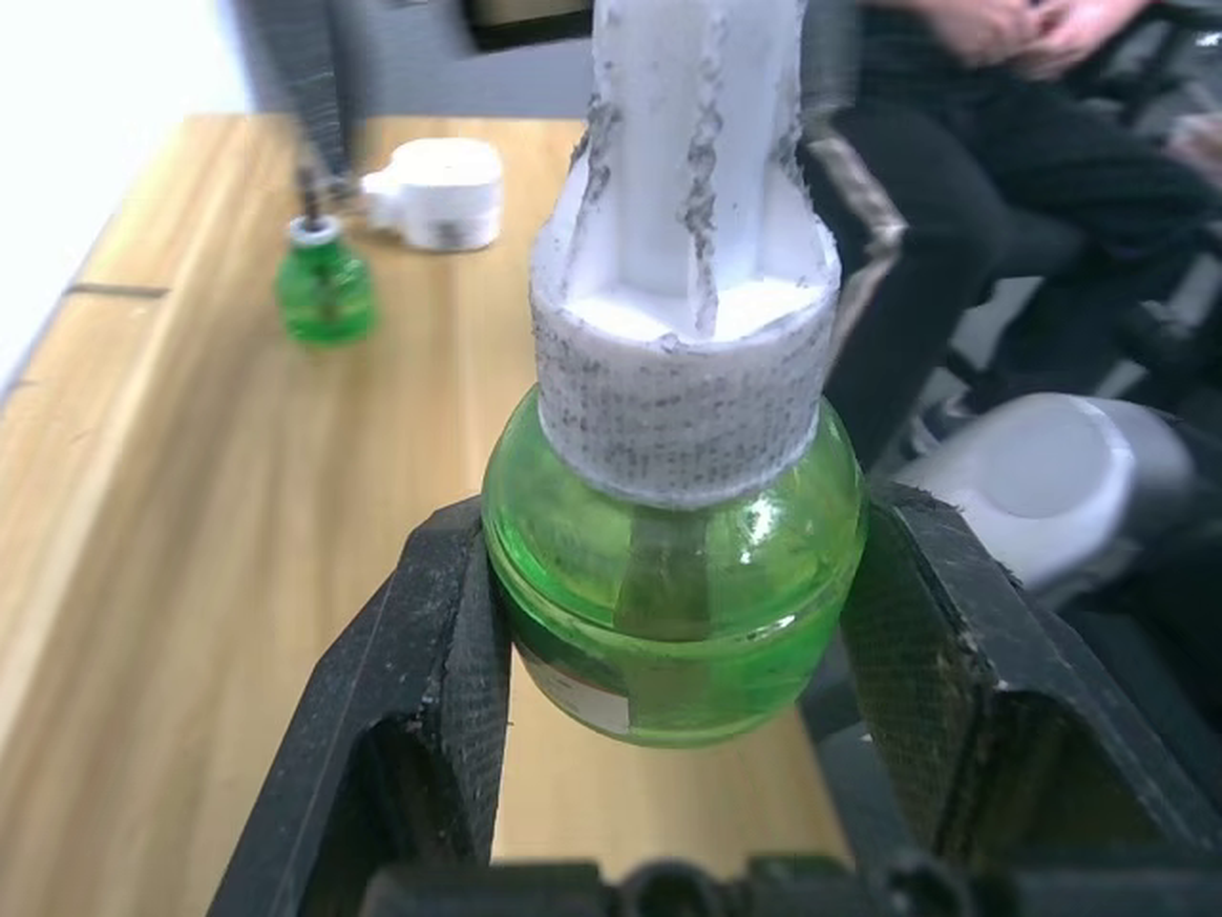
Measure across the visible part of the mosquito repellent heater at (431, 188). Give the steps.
True span ≈ 6.5 cm
Opposite edges: (431, 138), (431, 251)
Apparent span = 251 − 138 = 113 px
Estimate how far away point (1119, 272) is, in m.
0.942
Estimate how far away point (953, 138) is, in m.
0.957
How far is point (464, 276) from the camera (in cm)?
40.8
